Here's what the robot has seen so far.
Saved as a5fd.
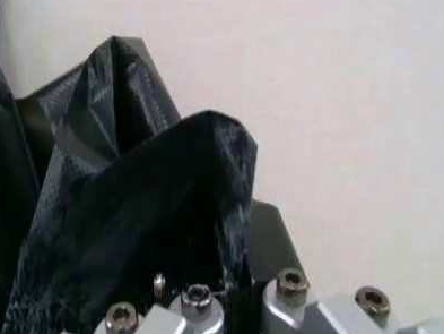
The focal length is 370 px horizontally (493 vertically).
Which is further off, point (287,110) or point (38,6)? point (287,110)
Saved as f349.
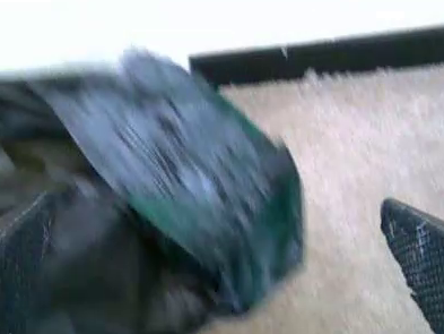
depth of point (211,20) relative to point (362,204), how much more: approximately 3.7 inches
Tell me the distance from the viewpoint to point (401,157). approximately 20.6 inches
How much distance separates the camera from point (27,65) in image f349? approximately 24.6 inches
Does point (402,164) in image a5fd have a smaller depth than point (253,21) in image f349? yes
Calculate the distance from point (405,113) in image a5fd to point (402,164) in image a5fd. approximately 1.0 inches
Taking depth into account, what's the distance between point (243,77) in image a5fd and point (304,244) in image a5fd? approximately 3.7 inches
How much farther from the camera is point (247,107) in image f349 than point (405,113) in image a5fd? 13.9 inches
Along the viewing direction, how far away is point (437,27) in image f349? approximately 22.8 inches
